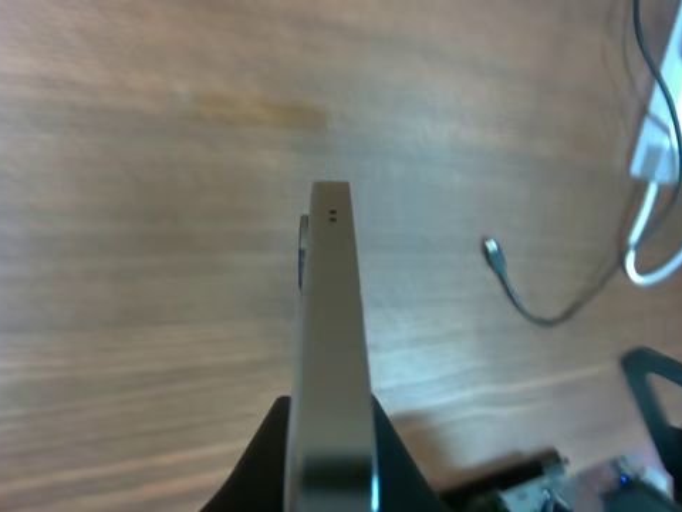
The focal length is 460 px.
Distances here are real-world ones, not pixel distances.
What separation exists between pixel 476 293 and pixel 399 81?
0.19 metres

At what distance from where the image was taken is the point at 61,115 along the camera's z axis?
0.697ft

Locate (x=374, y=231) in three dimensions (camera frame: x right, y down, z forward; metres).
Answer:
(0.023, -0.017, 0.322)

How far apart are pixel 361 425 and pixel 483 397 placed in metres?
0.43

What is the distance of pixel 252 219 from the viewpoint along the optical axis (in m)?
0.28

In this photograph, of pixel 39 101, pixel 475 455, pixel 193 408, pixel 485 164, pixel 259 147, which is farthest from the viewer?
pixel 475 455

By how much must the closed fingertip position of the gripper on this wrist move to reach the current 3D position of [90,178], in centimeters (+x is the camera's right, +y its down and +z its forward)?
(-12.2, -7.3, 13.2)

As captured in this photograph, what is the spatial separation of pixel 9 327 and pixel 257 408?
6.44 inches

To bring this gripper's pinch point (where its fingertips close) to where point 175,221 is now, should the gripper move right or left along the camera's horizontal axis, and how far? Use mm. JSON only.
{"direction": "left", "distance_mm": 88}

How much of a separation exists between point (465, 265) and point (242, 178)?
0.660ft

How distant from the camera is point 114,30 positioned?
21.2cm

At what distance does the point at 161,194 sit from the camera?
0.806 ft

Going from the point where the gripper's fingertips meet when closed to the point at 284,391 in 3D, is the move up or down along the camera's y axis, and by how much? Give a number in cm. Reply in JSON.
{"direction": "down", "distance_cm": 6.4}

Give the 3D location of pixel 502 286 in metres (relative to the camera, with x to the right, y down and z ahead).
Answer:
(0.141, 0.027, 0.409)

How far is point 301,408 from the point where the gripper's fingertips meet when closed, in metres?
0.03

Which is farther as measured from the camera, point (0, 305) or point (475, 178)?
point (475, 178)

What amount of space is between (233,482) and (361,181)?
25.7 cm

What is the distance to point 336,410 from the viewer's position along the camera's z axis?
0.07 metres

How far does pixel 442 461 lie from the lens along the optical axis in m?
0.46

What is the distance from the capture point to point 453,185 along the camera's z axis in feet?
1.13

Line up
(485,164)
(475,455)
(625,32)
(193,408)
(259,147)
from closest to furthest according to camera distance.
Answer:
(259,147)
(193,408)
(485,164)
(625,32)
(475,455)

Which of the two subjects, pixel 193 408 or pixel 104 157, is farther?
pixel 193 408

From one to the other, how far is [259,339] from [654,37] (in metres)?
0.41

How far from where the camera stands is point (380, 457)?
0.218ft

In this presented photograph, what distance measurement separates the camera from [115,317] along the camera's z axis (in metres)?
0.26

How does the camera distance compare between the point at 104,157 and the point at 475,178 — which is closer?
the point at 104,157

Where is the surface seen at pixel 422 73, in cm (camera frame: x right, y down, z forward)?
(5.3, -11.8, 29.9)
